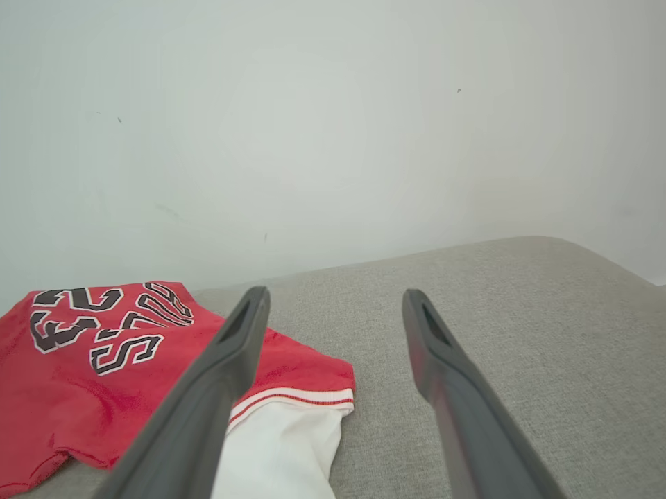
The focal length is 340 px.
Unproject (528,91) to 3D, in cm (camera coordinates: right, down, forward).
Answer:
(32.5, -26.3, 55.1)

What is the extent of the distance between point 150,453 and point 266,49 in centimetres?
56.3

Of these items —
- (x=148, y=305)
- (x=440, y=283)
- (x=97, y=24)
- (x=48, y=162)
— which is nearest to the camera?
(x=148, y=305)

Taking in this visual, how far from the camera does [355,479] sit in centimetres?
19.5

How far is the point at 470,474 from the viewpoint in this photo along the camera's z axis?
60 millimetres

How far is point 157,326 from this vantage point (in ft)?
0.999

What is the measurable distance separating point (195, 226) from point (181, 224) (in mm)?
24

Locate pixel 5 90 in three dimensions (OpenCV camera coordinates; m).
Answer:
(-0.502, -0.245, 0.504)

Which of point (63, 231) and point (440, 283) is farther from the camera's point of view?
point (63, 231)

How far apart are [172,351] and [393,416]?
6.62 inches

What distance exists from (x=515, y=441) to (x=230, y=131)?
0.575 m

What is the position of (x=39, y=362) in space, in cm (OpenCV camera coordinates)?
(-25.3, 9.7, 28.7)

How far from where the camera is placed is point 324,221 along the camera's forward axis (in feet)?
2.053

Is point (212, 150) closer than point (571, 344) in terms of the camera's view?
No

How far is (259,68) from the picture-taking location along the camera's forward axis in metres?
0.515

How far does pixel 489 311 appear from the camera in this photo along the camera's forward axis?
315 mm

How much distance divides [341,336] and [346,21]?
45.6cm

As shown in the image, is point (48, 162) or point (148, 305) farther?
point (48, 162)

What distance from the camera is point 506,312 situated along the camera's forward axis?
1.025 feet

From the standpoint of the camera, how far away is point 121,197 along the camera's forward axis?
0.584 metres

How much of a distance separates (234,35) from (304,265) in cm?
39.4

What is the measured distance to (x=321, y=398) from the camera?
22.9 centimetres

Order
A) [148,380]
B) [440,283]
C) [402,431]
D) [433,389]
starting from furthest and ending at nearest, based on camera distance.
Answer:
[440,283]
[148,380]
[402,431]
[433,389]
